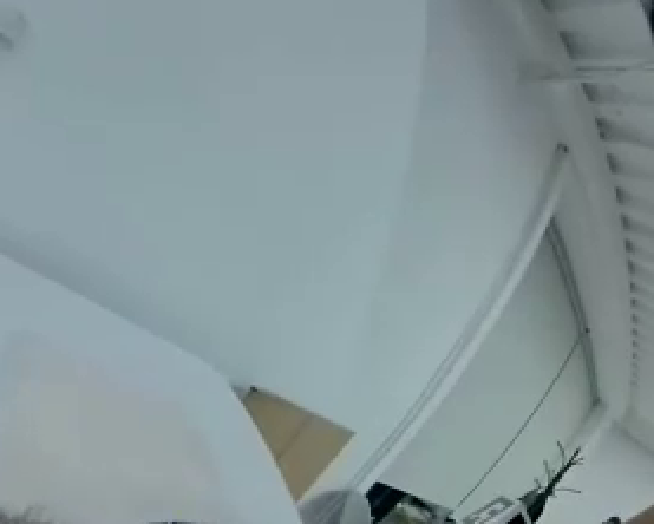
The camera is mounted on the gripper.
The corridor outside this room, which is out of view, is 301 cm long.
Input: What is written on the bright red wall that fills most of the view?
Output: The wall is not bright red but a pale whitish grey, and no writing is visible on it.
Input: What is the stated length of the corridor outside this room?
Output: 301 cm
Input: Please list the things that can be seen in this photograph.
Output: Pale wall, ceiling, tan panel-like object, thin dark line, spiky dark plant-like object, large smooth white shape
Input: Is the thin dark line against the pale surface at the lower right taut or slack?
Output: It appears taut, as it runs nearly straight.
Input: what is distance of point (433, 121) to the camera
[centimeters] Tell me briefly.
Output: Looking through the camera, point (433, 121) is about 131.7 centimetres away.
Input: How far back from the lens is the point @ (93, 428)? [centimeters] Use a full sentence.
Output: Looking through the camera, the point @ (93, 428) is about 28.1 centimetres away.
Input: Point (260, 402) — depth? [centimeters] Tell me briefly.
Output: Point (260, 402) has a depth from the camera of 110.5 centimetres.
